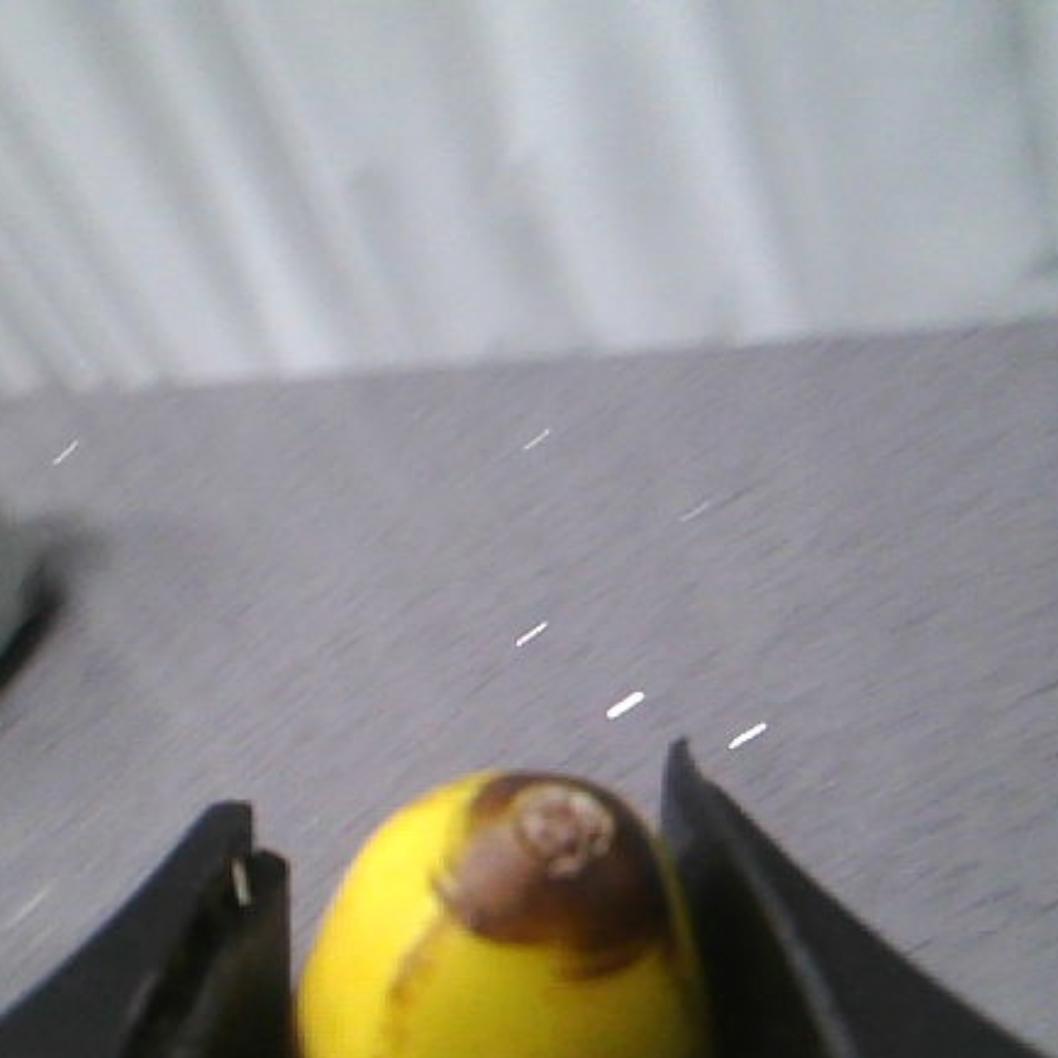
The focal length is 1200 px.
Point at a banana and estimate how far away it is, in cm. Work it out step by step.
Pixel: (503, 1005)
Endpoints: (303, 971), (698, 971)
Size in pixels = 698 - 303 = 395 px
Real size ~ 3.0 cm
Depth = focal length * real size / size in pixels = 1200 * 3.0 / 395 = 9.1 cm
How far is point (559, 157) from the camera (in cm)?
64.8
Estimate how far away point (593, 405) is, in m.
0.684
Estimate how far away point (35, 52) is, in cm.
81.2
